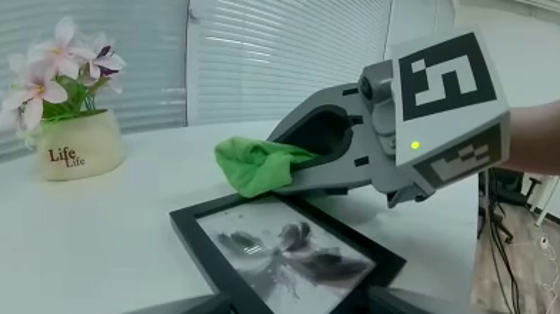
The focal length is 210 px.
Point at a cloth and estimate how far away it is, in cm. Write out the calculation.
Location: (252, 164)
Opposite edges: (260, 194), (267, 142)
Apparent span = sqrt((267 - 260)^2 + (194 - 142)^2) = 52 px
Physical span ≈ 4.6 cm
Depth = focal length * physical span / apparent span = 210 * 4.6 / 52 = 18.6 cm
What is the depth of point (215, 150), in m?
0.18
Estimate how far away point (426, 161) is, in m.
0.10
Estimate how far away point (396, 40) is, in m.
1.06
